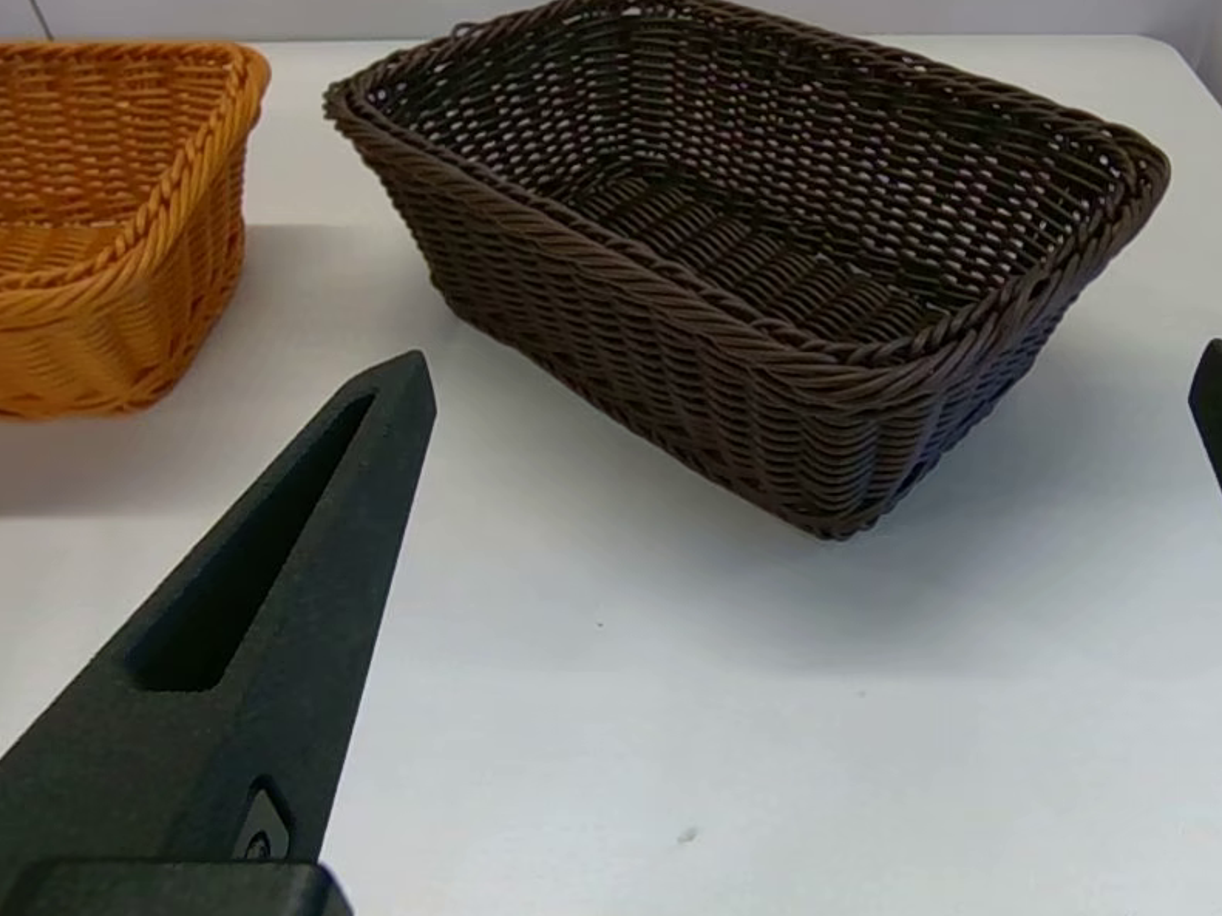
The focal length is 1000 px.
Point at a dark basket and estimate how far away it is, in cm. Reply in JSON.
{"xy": [833, 499], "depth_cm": 37.1}
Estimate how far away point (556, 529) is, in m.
0.41
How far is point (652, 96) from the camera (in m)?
0.56
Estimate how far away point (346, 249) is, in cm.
56.7
